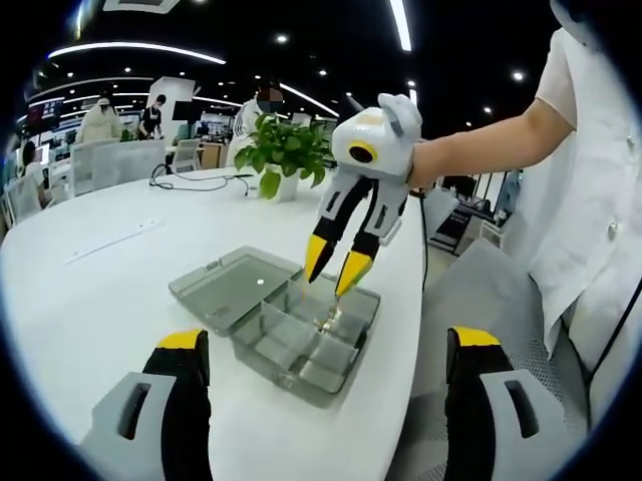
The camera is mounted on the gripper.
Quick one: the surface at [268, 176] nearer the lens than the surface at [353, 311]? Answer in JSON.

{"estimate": false}

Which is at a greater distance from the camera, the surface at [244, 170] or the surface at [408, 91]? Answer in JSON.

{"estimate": "surface at [408, 91]"}

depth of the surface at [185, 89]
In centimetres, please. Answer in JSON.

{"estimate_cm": 315.0}

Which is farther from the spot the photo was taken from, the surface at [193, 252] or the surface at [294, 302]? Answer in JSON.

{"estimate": "surface at [193, 252]"}

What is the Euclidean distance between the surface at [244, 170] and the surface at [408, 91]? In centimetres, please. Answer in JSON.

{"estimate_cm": 413.8}

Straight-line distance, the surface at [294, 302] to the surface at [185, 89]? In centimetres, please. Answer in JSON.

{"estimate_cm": 560.2}

